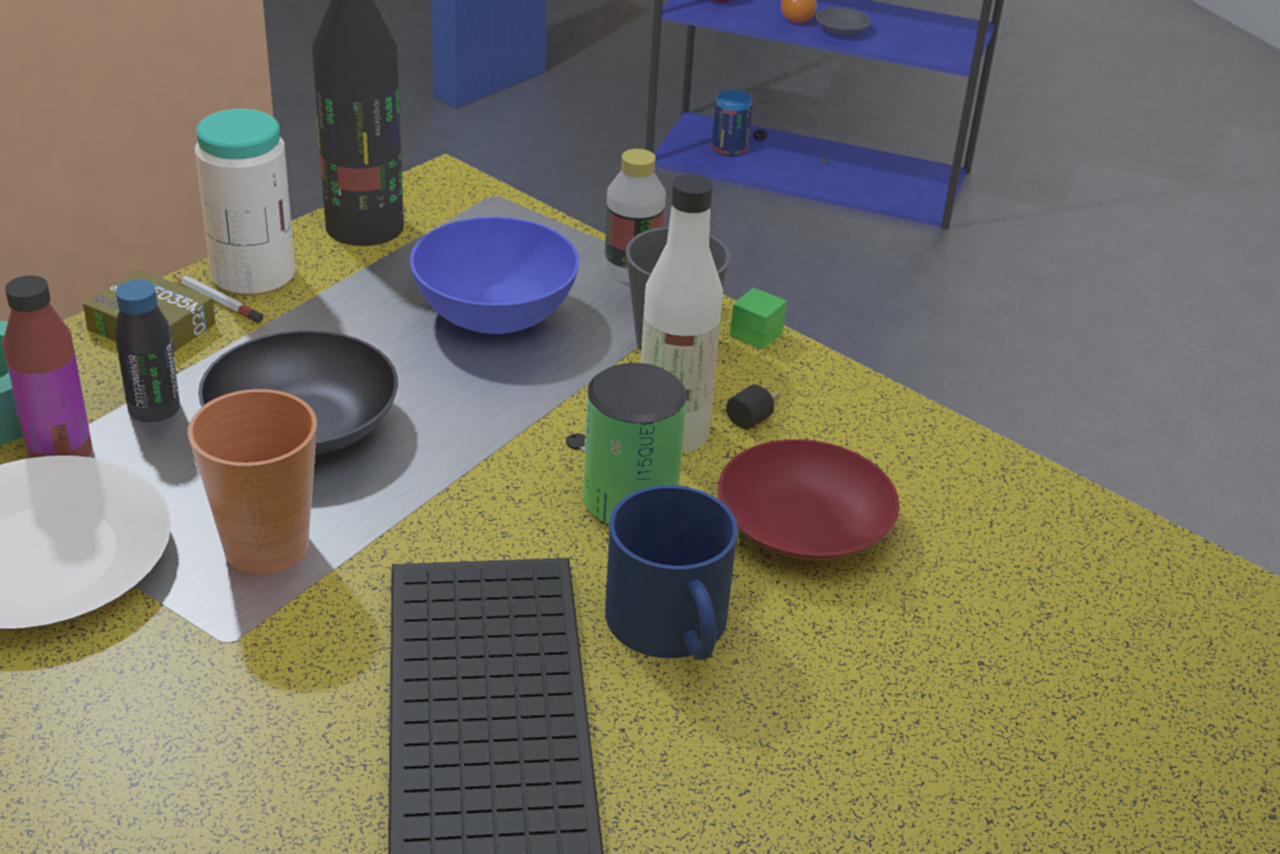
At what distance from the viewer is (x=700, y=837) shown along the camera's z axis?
3.352 feet

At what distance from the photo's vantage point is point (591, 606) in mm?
1183

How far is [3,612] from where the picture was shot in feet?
3.711

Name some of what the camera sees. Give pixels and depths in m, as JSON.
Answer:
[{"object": "plug", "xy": [751, 406], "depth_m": 1.344}, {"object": "bowl", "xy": [808, 498], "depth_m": 1.287}]

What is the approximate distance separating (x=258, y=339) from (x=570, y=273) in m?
0.283

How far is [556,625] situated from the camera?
3.743 ft

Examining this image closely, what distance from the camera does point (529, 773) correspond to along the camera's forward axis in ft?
3.392

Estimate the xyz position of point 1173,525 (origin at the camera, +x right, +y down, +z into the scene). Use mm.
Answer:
(421, 78, 1291)

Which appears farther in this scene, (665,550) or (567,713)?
(665,550)

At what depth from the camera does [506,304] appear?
1.390 metres

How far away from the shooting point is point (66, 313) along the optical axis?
1.828 metres

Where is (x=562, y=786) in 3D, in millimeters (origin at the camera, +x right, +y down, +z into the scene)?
(-49, 226, 1027)

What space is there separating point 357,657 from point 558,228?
0.604 meters

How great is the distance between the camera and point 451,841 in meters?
0.988

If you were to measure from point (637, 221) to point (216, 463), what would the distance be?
0.519 m

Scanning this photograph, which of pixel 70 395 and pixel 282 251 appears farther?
pixel 282 251

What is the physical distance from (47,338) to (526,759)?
489 millimetres

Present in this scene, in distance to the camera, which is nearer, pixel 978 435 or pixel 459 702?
pixel 459 702
